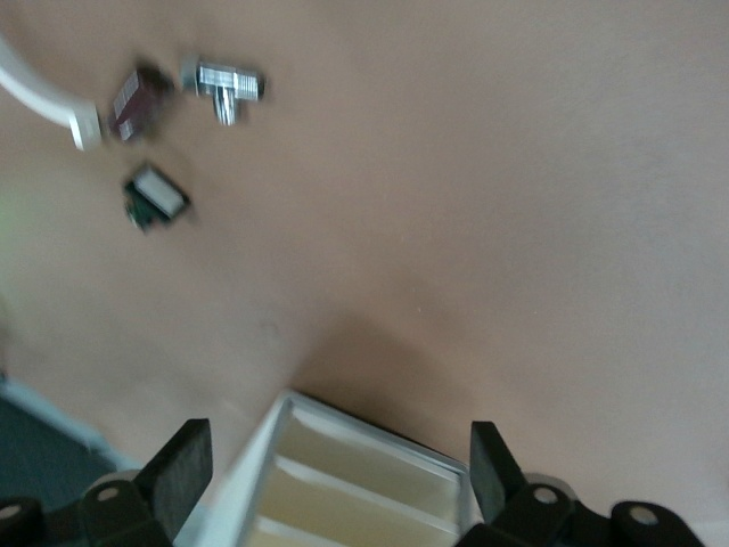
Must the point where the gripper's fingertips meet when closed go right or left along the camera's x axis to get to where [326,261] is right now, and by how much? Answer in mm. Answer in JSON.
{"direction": "left", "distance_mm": 30}

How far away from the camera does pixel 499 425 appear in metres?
0.536

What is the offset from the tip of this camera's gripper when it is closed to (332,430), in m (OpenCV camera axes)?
(-0.036, 0.133, 0.402)

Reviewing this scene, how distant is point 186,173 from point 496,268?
289 mm

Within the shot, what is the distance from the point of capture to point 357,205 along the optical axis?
380mm

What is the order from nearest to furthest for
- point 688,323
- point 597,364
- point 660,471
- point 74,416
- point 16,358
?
point 688,323, point 597,364, point 660,471, point 16,358, point 74,416

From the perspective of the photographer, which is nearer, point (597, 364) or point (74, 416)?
point (597, 364)

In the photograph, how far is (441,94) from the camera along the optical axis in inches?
12.18

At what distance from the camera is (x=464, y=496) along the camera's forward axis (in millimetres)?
581

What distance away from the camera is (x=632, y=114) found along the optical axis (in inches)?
11.58

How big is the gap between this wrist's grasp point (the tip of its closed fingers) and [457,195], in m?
0.245

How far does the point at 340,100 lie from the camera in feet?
1.069

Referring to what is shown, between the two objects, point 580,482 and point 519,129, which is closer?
point 519,129

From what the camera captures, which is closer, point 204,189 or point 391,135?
point 391,135

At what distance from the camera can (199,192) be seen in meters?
0.402

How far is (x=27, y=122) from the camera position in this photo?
39.1 cm

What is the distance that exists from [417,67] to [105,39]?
0.777 ft

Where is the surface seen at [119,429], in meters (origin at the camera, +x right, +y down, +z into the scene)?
(-0.421, 0.254, 0.739)

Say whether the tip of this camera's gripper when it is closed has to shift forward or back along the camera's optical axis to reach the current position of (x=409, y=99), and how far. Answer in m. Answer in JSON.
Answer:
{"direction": "forward", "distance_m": 0.152}

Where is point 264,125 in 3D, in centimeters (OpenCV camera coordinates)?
(-8.2, -12.1, 35.0)

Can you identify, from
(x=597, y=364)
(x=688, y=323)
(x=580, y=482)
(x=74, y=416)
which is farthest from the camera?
(x=74, y=416)

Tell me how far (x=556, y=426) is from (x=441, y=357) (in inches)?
6.76

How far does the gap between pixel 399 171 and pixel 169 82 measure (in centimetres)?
19.0

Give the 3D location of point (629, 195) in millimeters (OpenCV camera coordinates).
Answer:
(196, -62, 328)

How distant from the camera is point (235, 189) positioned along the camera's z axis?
1.288ft

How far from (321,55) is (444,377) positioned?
1.152 feet

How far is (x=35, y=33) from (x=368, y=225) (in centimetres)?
29.7
